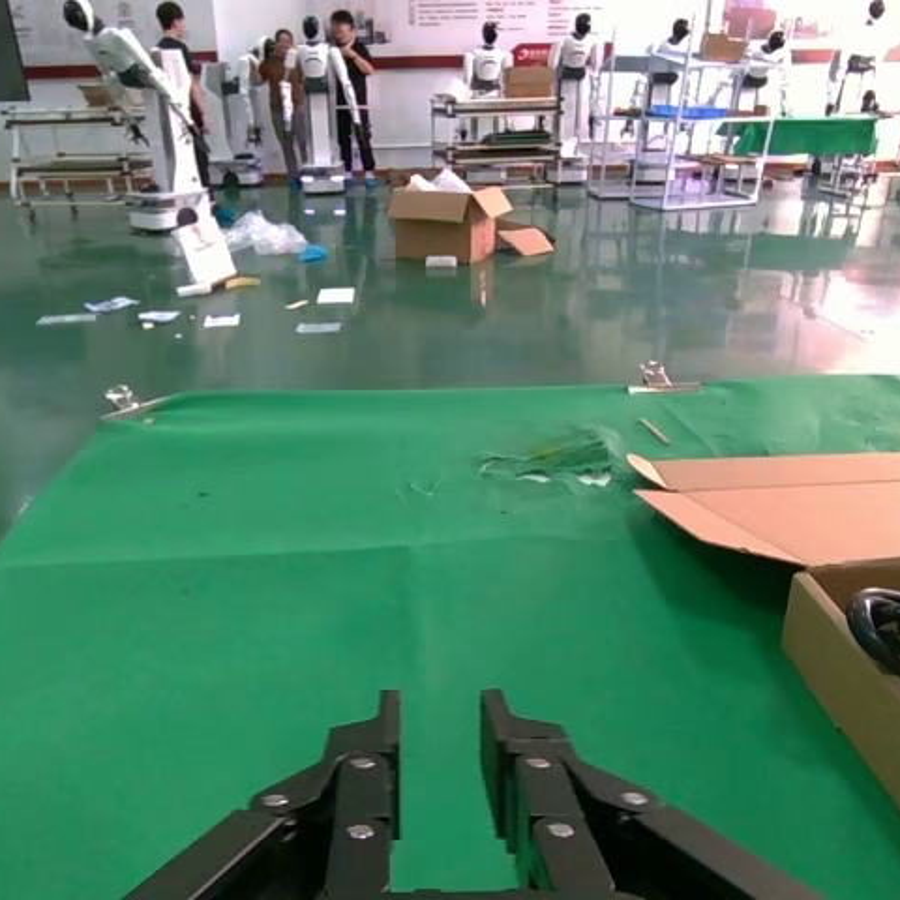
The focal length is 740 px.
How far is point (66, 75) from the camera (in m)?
5.012
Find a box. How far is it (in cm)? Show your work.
Position in the image: (527, 83)
Opposite edges: (507, 82), (554, 82)
Apparent size = 554 - 507 = 47 px
True size ≈ 31.5 cm
Distance = focal length * true size / apparent size = 740 * 31.5 / 47 = 496.0 cm
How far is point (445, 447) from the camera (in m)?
0.675
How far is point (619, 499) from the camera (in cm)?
58.2
